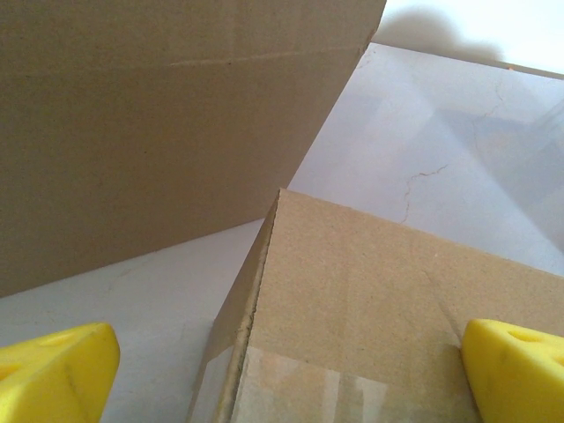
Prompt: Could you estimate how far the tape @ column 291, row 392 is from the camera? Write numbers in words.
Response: Eight centimetres.

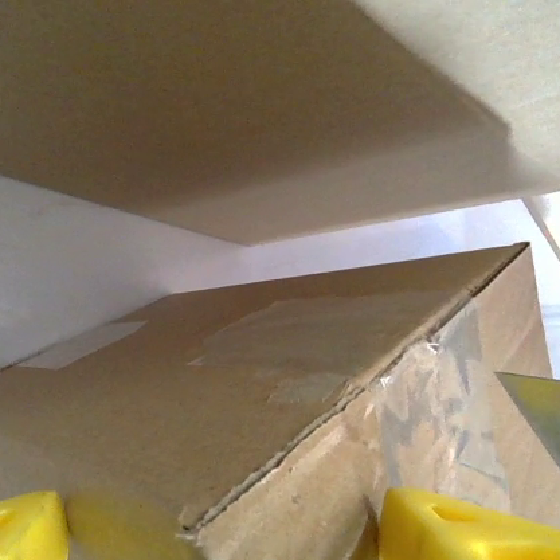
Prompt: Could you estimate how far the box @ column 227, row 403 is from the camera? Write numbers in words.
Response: Ten centimetres.

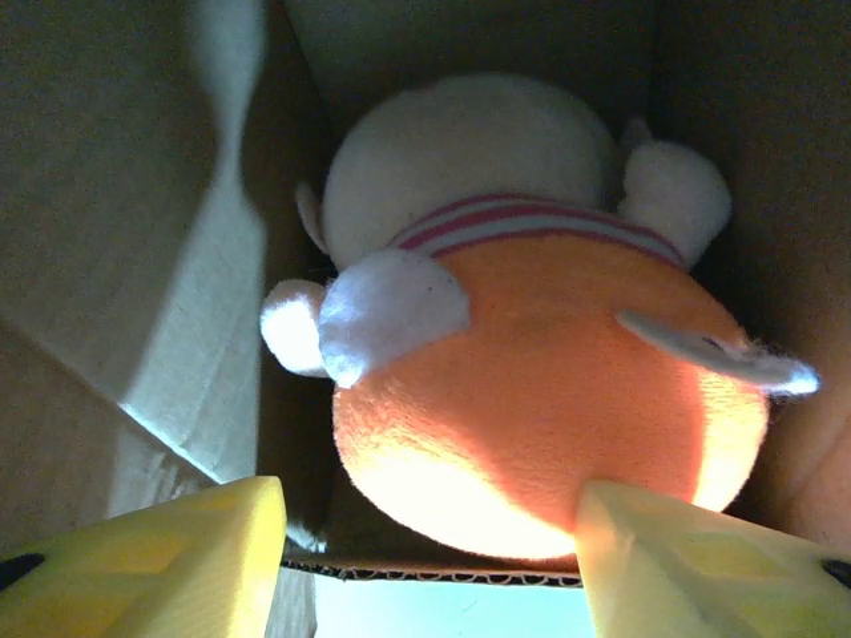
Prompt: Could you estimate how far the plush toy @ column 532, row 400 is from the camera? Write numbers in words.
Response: Nine centimetres.

